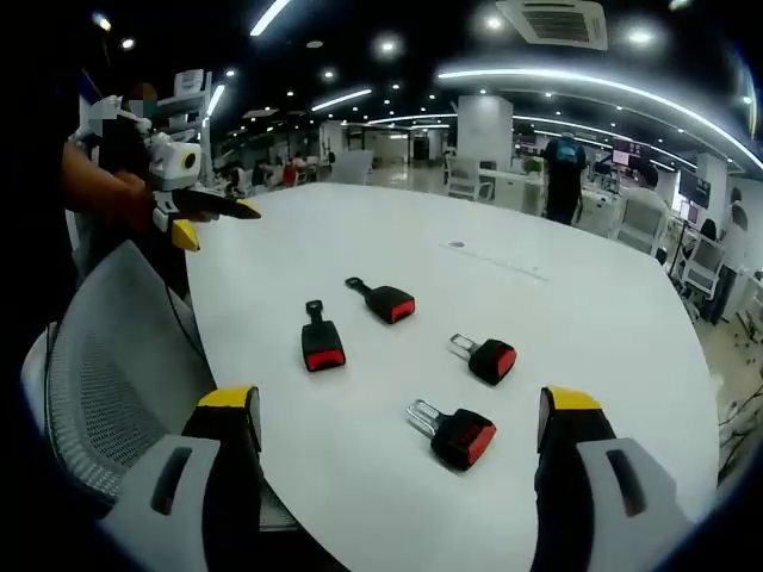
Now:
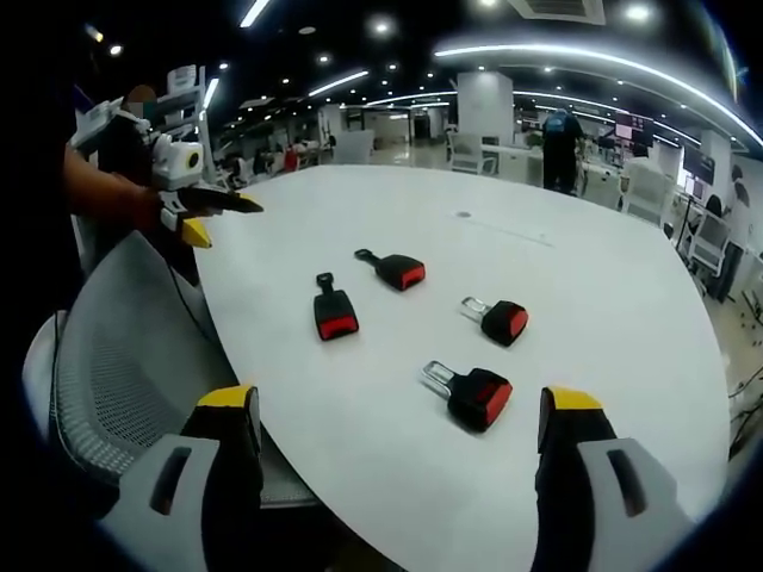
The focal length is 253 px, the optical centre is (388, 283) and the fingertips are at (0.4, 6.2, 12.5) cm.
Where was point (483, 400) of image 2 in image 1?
[466, 442]
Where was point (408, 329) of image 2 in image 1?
[395, 365]
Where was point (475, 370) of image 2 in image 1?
[459, 410]
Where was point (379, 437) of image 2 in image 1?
[363, 473]
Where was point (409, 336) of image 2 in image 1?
[396, 373]
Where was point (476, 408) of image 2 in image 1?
[459, 449]
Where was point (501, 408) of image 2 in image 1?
[483, 449]
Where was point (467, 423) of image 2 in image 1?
[450, 462]
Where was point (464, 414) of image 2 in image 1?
[447, 453]
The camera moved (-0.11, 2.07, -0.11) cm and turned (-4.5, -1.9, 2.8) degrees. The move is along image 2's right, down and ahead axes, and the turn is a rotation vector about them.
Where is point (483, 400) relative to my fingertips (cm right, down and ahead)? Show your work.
Match in image 1: (466, 442)
Lens distortion: too large to triangulate
Depth ~ 19.8 cm
Right of the camera ~ 8.5 cm
Down from the camera ~ 10.6 cm
Offset = (right, down, depth) - fingertips = (8.5, 10.6, 19.8) - (0.4, 6.2, 12.5) = (8.1, 4.4, 7.3) cm
Between the fingers? no
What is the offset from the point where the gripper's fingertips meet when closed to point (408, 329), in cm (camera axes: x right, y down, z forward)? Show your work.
Match in image 1: (395, 365)
Lens distortion: too large to triangulate
Depth ~ 33.0 cm
Right of the camera = (x - centre x) * depth / focal length = (408 - 388) * 33.0 / 253 = 2.6 cm
Down from the camera = (y - centre y) * depth / focal length = (329 - 283) * 33.0 / 253 = 6.0 cm
Offset = (right, down, depth) - fingertips = (2.6, 6.0, 33.0) - (0.4, 6.2, 12.5) = (2.2, -0.2, 20.5) cm
Between the fingers? no
